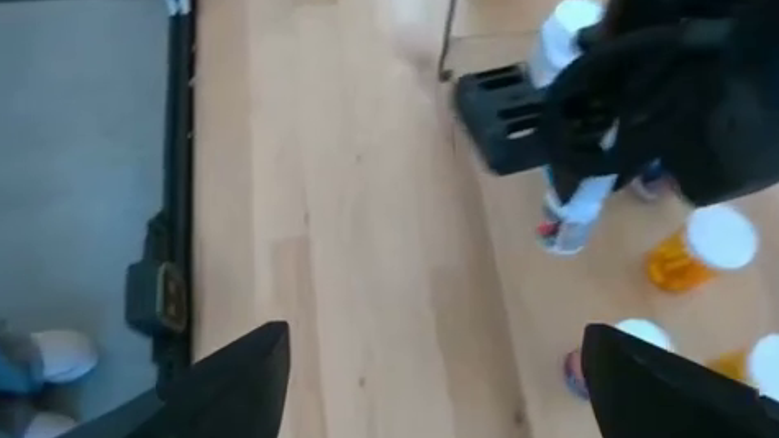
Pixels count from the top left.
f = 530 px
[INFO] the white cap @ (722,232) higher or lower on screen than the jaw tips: higher
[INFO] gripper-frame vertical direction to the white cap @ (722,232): down
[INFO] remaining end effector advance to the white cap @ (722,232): 9.1 inches
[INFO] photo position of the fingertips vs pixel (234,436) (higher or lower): higher
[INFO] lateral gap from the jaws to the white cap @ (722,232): right: 8.1 inches
